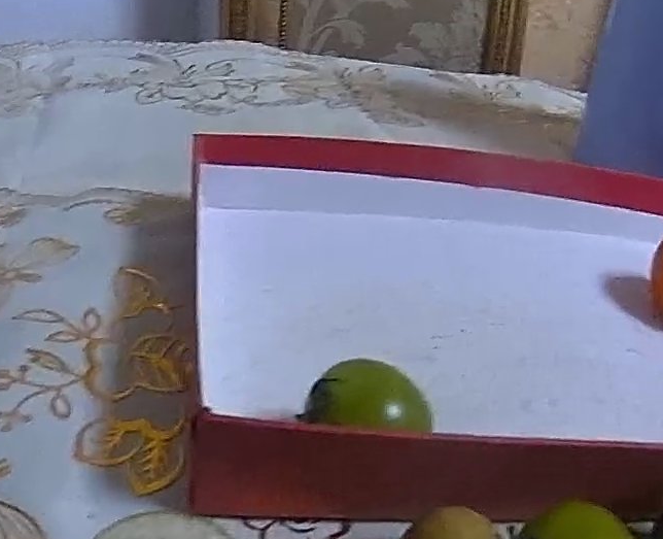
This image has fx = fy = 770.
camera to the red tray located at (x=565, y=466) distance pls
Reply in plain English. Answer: The z-distance from the camera to the red tray located at (x=565, y=466) is 18.8 cm.
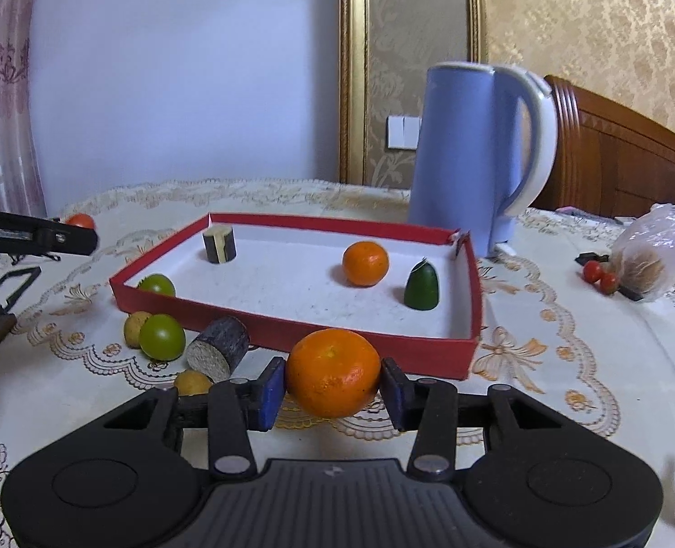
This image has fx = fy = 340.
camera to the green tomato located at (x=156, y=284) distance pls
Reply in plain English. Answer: The z-distance from the camera to the green tomato located at (x=156, y=284) is 27.0 cm.
